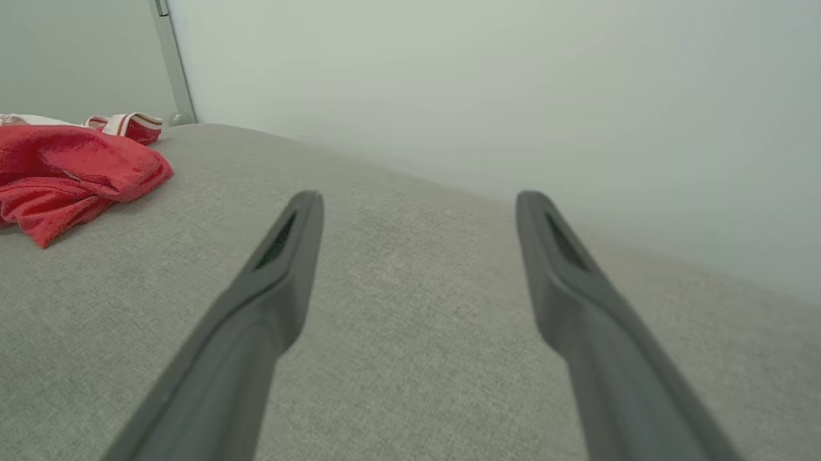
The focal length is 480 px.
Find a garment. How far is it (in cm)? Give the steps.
Pixel: (44, 168)
Opposite edges: (53, 242), (58, 122)
Span in pixels = sqrt((58 - 53)^2 + (242 - 122)^2) = 120 px
Actual span: about 10.1 cm
Distance from the camera = focal length * actual span / span in pixels = 480 * 10.1 / 120 = 40.4 cm
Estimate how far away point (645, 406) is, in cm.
6.2
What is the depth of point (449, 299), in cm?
32.2
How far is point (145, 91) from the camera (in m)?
0.910
